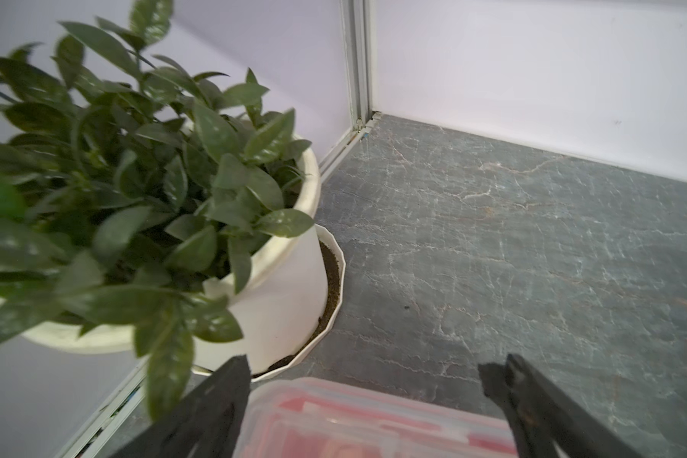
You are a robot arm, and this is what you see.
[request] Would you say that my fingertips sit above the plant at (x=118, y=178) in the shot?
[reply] no
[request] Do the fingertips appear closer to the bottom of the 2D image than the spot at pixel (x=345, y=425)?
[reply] no
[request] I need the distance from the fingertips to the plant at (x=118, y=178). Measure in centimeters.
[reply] 11.5 cm
